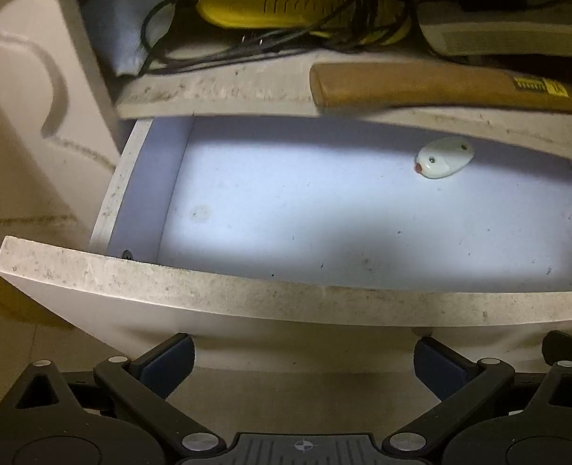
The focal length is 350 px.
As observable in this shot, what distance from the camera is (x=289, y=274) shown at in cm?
23.1

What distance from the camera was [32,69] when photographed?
0.451 feet

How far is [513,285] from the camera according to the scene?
0.23 metres

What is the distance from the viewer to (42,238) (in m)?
0.32

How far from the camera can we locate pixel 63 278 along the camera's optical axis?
11.4cm

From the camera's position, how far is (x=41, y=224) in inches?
11.85

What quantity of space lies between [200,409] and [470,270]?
0.21 metres

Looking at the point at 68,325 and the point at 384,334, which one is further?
the point at 68,325

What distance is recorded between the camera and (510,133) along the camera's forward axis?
0.19 metres

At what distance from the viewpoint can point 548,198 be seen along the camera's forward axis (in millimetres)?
269

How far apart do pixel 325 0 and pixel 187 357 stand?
214mm

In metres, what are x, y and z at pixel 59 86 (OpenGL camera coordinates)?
(-0.128, 0.084, -0.156)

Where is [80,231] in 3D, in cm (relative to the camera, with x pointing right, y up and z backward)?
(-20.4, 0.4, -30.7)

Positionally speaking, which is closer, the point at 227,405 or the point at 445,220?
the point at 227,405

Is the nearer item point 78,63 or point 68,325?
point 78,63

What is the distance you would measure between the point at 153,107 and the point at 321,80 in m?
0.10

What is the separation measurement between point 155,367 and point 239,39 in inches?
7.94

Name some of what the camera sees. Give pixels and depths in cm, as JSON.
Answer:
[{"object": "white drawer", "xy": [306, 300], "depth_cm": 12.0}, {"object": "grey vented box", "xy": [509, 33], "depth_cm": 18.8}, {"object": "pale bag", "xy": [127, 19], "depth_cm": 17.7}, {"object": "wooden handle", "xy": [447, 88], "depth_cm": 17.9}]
